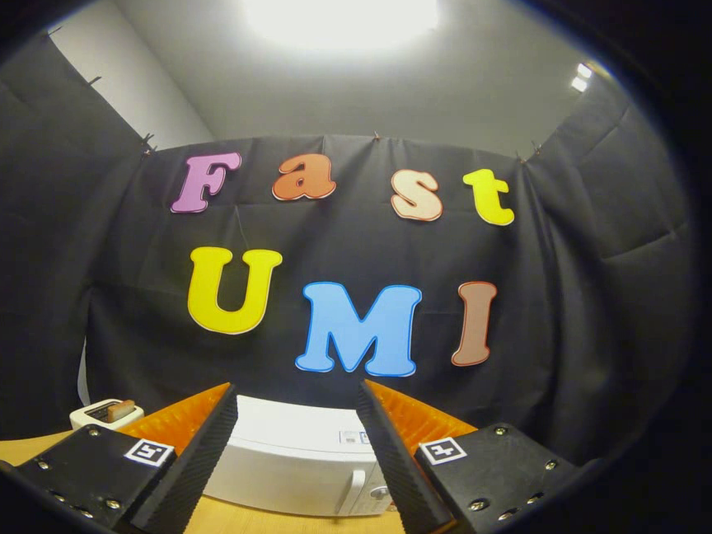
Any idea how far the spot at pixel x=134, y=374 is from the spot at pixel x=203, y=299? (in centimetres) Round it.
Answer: 43
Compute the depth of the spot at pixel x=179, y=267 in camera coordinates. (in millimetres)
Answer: 747
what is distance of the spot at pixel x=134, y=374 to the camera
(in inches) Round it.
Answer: 24
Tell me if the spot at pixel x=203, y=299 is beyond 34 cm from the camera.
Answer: yes
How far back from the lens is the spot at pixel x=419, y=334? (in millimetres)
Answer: 734
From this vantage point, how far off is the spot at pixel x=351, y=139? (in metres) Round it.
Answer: 0.97
